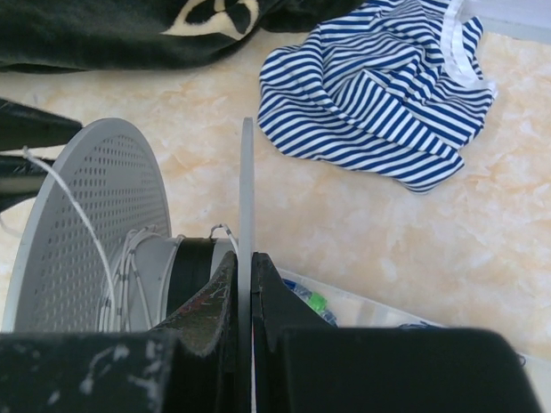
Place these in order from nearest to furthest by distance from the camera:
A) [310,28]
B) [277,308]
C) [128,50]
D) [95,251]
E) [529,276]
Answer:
[277,308]
[95,251]
[529,276]
[128,50]
[310,28]

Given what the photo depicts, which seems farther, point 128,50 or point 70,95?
point 70,95

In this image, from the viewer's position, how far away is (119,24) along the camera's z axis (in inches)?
14.26

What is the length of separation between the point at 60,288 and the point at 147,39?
0.330 metres

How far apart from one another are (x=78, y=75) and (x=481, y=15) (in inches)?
19.27

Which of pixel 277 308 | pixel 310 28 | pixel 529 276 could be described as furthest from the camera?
pixel 310 28

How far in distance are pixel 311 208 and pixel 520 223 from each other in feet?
0.671

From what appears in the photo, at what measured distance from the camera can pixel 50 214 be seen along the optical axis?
12.1 centimetres

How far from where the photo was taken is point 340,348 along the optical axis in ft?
0.110

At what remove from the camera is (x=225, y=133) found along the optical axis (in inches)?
17.08

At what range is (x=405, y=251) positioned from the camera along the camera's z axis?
15.19 inches

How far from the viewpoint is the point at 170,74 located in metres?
0.462

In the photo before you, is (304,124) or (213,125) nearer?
(304,124)

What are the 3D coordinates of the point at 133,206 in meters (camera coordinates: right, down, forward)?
(-0.071, 0.000, 0.190)

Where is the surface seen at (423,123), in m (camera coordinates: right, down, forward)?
(0.143, -0.081, 0.379)

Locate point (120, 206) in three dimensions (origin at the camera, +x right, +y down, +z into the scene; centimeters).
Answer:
(-7.2, 0.0, 17.5)

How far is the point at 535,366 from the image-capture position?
1.151ft

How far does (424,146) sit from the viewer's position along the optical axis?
367 millimetres

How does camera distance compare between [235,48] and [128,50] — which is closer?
[128,50]

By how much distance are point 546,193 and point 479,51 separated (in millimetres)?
171

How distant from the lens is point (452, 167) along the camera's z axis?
0.370 metres

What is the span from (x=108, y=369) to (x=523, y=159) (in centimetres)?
45.8

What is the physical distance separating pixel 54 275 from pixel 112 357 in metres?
0.109
